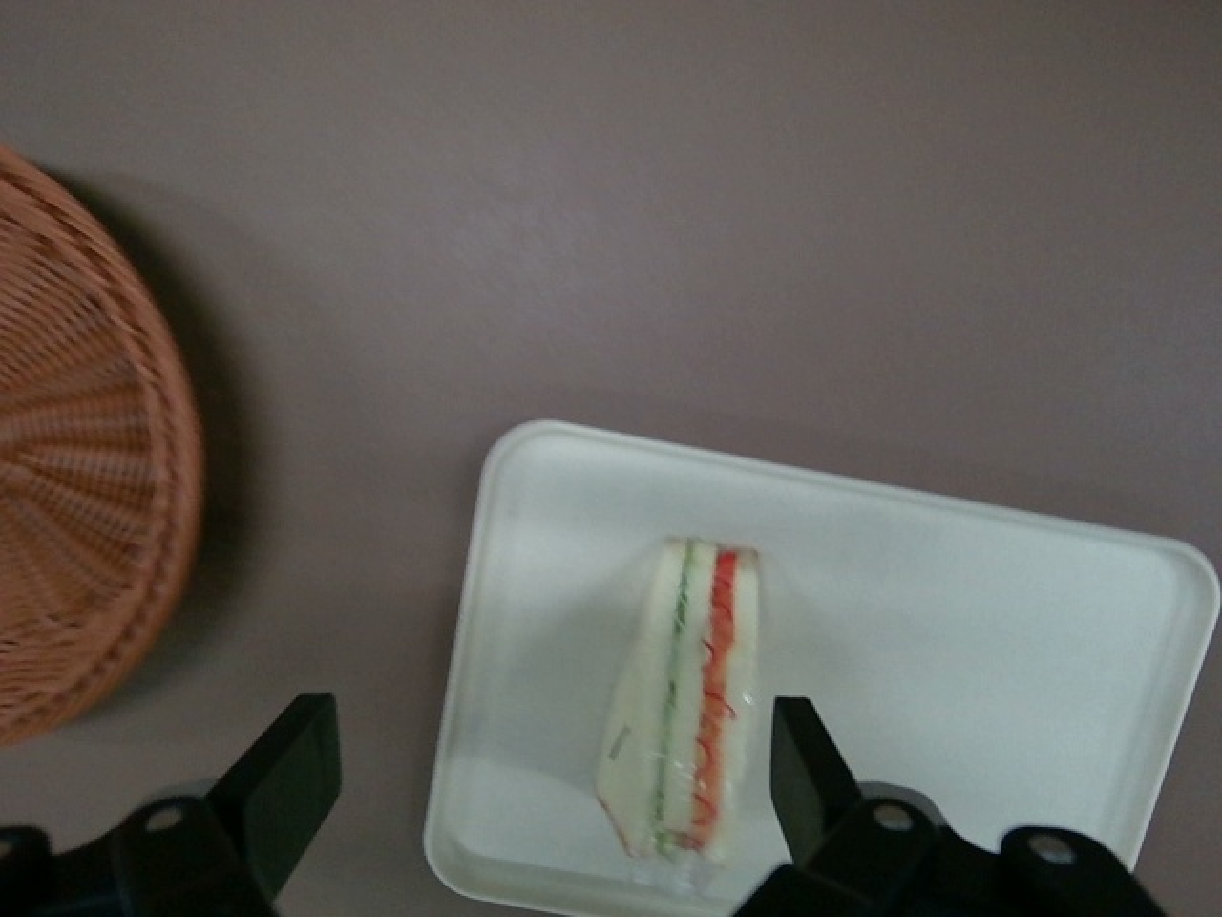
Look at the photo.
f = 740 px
Q: To set a cup down as far from the basket seen at 79,499 as possible, which side of the image should it go on, right or left?
A: right
Q: Would cropping away the right half of the photo leave the part of the tray seen at 991,629 in it?
A: no
Q: Which border of the image, left or right, is nearer to the basket seen at 79,499?
A: left
